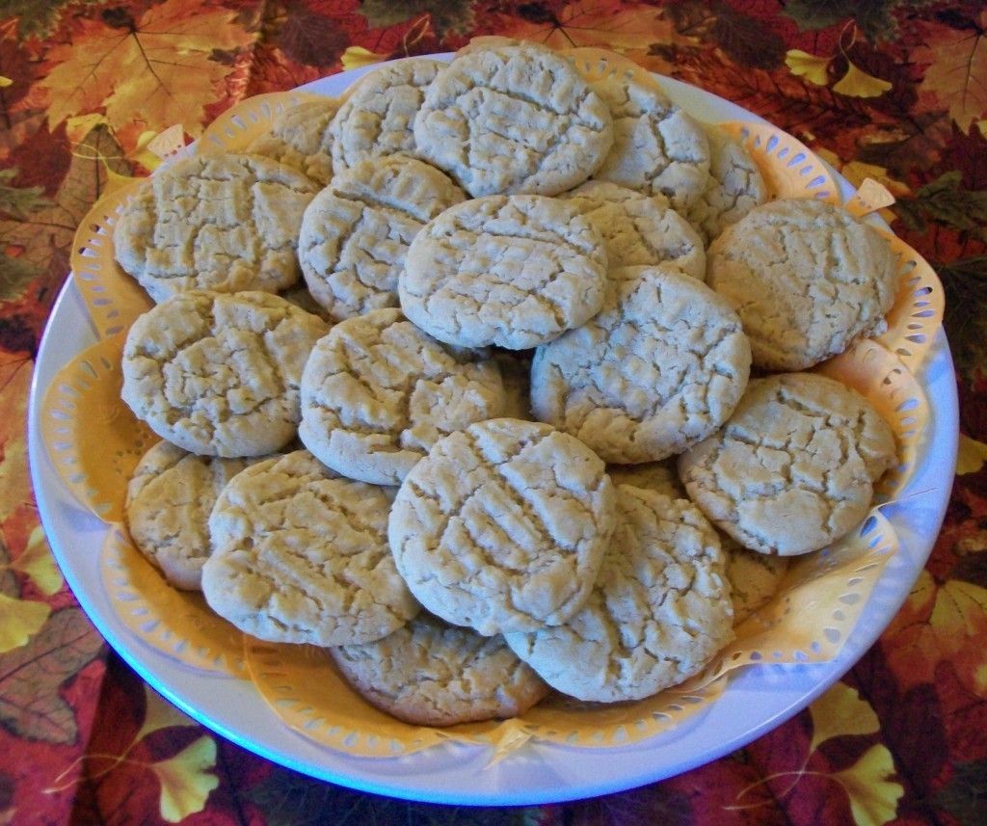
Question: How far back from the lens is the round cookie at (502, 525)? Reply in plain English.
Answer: From the viewpoint of this photo, the round cookie at (502, 525) is 39.4 cm away.

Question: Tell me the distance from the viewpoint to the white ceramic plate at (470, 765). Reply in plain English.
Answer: In camera coordinates, the white ceramic plate at (470, 765) has a depth of 38.4 cm.

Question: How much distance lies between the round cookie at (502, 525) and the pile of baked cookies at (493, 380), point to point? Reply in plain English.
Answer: The 3D distance between the round cookie at (502, 525) and the pile of baked cookies at (493, 380) comes to 5.9 cm.

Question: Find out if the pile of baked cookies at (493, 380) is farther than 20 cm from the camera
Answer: Yes

